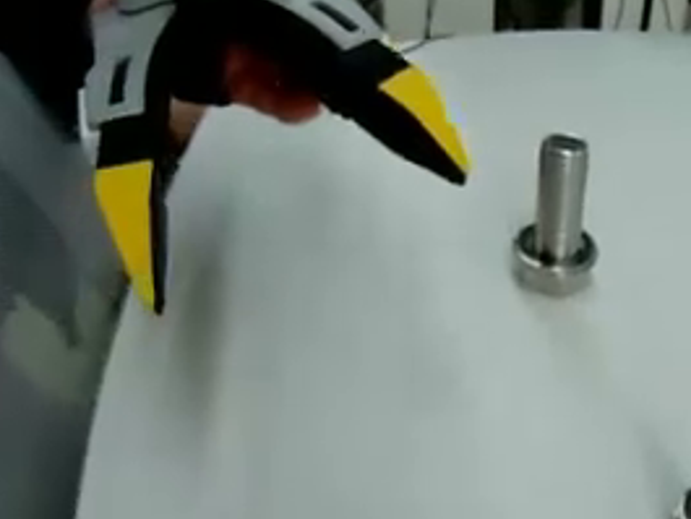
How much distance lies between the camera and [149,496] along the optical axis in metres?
0.19

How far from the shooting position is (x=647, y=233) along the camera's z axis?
9.85 inches

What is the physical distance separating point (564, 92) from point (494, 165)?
13.9 centimetres

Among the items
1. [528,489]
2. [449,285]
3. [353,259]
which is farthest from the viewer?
[353,259]

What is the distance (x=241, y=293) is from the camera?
0.881 ft

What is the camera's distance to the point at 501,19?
169.4 cm

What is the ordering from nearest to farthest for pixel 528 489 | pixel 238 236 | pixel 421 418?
pixel 528 489
pixel 421 418
pixel 238 236

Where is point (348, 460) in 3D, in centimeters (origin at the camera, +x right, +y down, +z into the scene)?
(-0.1, 6.8, 18.4)

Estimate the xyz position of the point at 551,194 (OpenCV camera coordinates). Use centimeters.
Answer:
(7.8, -2.7, 20.4)

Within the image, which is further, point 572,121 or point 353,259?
point 572,121

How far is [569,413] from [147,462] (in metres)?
0.16

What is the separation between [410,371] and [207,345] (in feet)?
0.31

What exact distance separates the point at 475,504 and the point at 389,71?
157 millimetres

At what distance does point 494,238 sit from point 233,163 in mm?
206

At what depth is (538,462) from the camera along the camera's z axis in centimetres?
16.6

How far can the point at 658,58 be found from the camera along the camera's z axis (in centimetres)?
46.5

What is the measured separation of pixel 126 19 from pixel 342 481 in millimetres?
196

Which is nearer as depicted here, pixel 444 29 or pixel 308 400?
pixel 308 400

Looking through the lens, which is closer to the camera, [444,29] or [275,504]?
[275,504]

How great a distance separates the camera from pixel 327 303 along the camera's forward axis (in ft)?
0.82

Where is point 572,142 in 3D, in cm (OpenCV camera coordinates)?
(8.4, -4.7, 19.8)

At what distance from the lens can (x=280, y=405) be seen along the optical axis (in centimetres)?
20.9

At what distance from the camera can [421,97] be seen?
0.20 m
